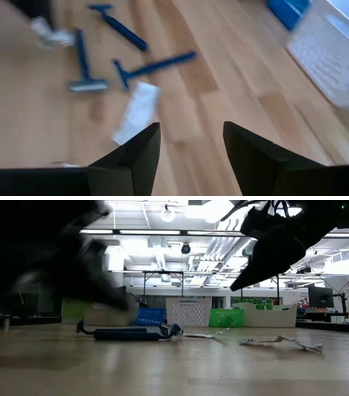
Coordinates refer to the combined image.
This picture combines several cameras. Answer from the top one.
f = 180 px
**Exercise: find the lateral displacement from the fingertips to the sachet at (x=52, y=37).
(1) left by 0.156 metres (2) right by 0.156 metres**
(1) left by 0.156 metres

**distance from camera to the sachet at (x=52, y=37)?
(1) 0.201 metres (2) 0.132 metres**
(1) 0.201 metres

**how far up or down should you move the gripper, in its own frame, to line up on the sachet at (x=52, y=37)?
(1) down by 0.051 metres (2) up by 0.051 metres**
(2) up by 0.051 metres

